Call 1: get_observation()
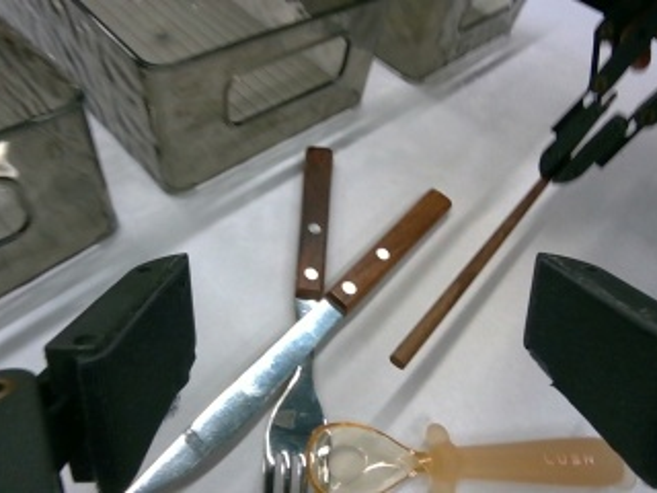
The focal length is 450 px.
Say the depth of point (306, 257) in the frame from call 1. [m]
Estimated at 0.213 metres.
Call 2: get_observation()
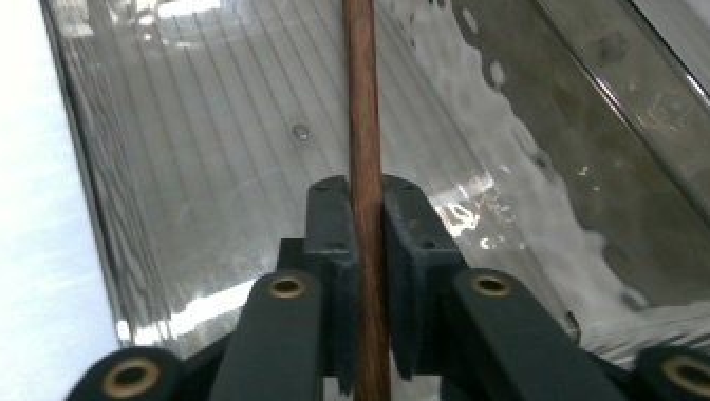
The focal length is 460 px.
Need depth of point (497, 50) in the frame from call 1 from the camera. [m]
About 0.378 metres from the camera.
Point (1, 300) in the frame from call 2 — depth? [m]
Estimated at 0.159 metres.
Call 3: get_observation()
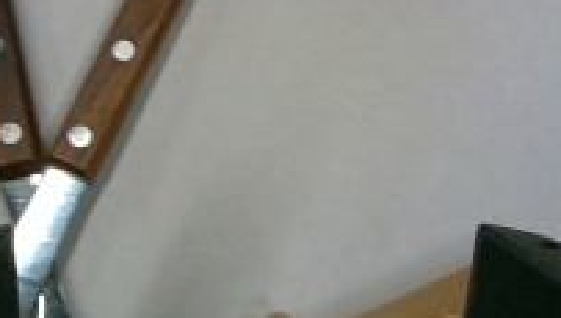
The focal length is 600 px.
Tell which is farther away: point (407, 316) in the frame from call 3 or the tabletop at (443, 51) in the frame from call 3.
The tabletop at (443, 51) in the frame from call 3 lies farther out.
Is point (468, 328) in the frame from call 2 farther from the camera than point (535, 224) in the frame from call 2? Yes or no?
No.
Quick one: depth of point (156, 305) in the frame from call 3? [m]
Roughly 0.154 metres.
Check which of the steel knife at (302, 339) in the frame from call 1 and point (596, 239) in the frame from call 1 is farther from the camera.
The more distant is point (596, 239) in the frame from call 1.
